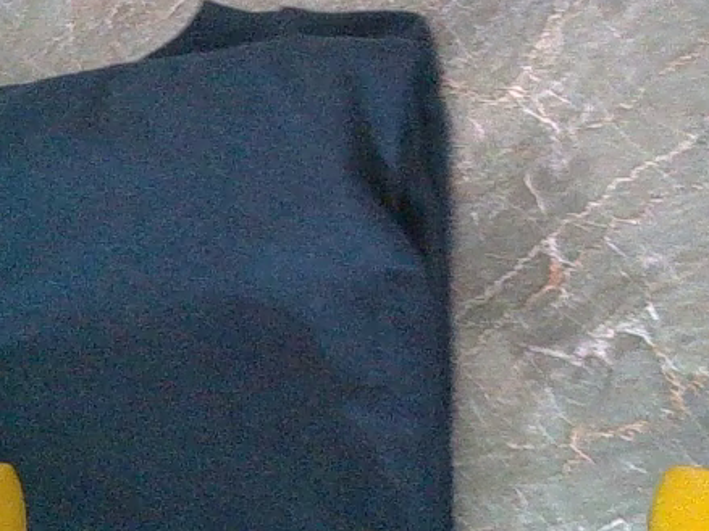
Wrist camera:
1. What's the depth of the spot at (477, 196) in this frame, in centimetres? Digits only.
18.4
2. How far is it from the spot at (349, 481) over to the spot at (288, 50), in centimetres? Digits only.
13.3
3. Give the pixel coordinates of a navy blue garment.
(184, 330)
